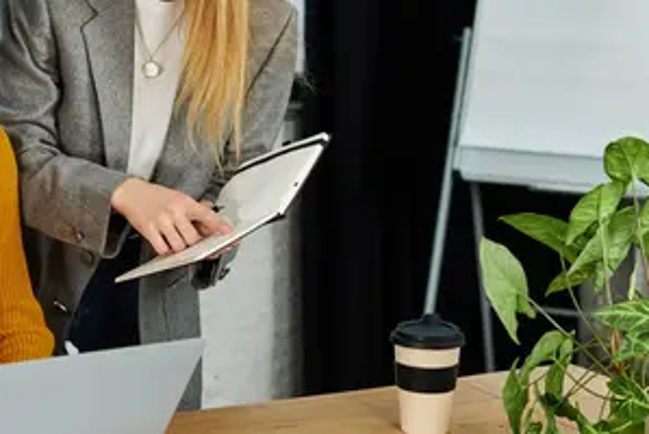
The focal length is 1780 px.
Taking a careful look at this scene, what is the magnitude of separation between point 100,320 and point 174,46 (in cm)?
40

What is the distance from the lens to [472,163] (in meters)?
3.79

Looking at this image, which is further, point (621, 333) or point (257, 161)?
point (257, 161)

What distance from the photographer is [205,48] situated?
7.56ft

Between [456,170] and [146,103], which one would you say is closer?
[146,103]

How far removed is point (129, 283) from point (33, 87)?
0.30 m

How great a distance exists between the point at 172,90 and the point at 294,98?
1.78m

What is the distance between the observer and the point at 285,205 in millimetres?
1954

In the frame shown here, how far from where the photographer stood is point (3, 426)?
159cm

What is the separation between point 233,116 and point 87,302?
0.34 metres

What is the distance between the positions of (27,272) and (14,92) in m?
0.26

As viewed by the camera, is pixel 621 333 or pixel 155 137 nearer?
pixel 621 333

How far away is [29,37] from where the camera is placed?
91.9 inches

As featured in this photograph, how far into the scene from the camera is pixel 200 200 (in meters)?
2.34

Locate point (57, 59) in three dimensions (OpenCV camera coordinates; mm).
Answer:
(-357, -210, 2363)

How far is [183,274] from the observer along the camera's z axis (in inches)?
94.7

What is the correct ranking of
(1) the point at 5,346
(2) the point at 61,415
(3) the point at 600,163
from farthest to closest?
(3) the point at 600,163
(1) the point at 5,346
(2) the point at 61,415

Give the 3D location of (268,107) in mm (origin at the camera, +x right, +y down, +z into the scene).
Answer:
(-76, -148, 2404)

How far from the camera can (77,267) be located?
92.0 inches

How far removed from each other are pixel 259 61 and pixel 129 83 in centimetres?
18

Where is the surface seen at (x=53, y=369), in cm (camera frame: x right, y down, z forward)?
(-24, 14, 157)

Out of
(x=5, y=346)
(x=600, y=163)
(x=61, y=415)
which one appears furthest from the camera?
(x=600, y=163)

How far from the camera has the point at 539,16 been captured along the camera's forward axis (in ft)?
12.3
